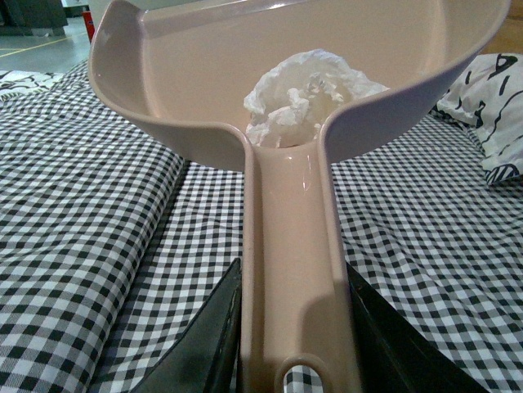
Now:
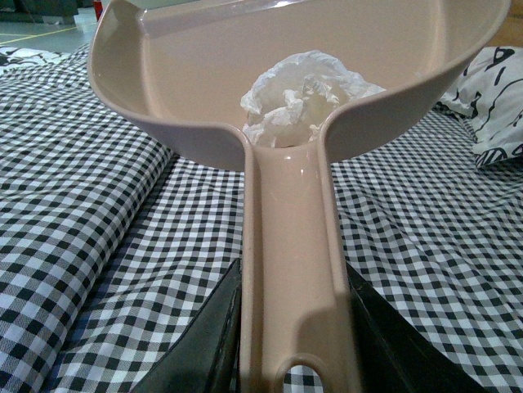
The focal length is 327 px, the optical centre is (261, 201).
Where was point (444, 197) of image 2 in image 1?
[458, 221]
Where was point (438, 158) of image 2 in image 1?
[446, 174]
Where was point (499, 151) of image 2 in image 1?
[511, 168]
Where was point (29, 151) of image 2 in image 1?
[25, 200]
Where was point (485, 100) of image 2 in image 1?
[490, 110]
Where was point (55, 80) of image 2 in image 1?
[48, 111]
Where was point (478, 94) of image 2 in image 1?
[482, 103]
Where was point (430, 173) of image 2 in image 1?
[440, 193]
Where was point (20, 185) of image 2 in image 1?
[17, 243]
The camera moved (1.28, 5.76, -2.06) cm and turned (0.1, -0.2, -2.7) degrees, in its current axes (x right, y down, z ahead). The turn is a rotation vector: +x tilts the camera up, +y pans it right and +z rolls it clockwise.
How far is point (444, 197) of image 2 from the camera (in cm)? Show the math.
In image 1: (458, 221)
Lens distortion: small
With the camera's turn undone = (458, 221) rotated by (-0.1, 0.2, 2.7) degrees = (458, 231)
Parallax in y = 231 - 197 = 34 px
Pixels from centre = 231 - 201 = 30 px
Depth = (focal length * move down - pixels from centre * move ahead) / parallax = (327 * 5.76 - 30 * (-2.06)) / 34 = (1883.52 - (-61.8)) / 34 = 1945.32 / 34 = 57.2 cm
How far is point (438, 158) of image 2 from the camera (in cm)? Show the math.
In image 1: (446, 174)
Lens distortion: small
With the camera's turn undone = (446, 174) rotated by (-0.1, 0.2, 2.7) degrees = (449, 183)
Parallax in y = 183 - 158 = 25 px
Pixels from centre = 183 - 201 = -18 px
Depth = (focal length * move down - pixels from centre * move ahead) / parallax = (327 * 5.76 - (-18) * (-2.06)) / 25 = (1883.52 - 37.08) / 25 = 1846.44 / 25 = 73.9 cm
